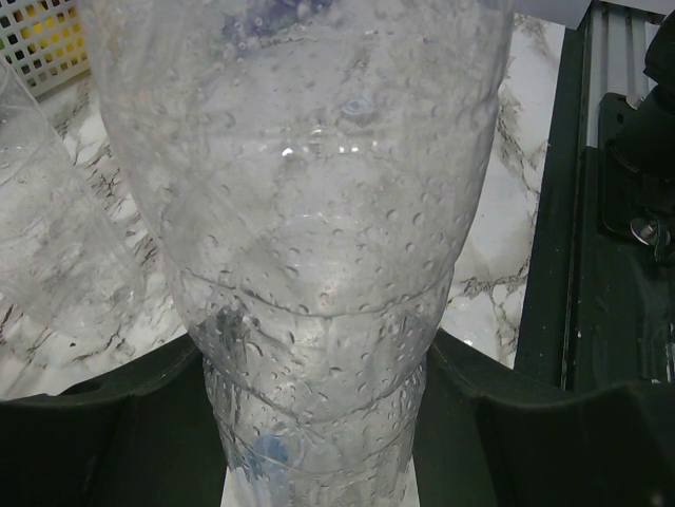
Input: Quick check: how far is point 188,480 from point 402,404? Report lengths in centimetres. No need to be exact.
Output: 5 centimetres.
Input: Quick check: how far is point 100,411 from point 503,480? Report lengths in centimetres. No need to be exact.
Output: 6 centimetres.
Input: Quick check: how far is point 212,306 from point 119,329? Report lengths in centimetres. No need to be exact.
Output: 22 centimetres.
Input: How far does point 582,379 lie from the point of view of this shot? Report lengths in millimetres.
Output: 259 millimetres.
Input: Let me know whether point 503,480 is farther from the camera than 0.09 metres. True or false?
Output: False.
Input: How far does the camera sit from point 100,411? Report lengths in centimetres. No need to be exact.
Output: 6 centimetres.
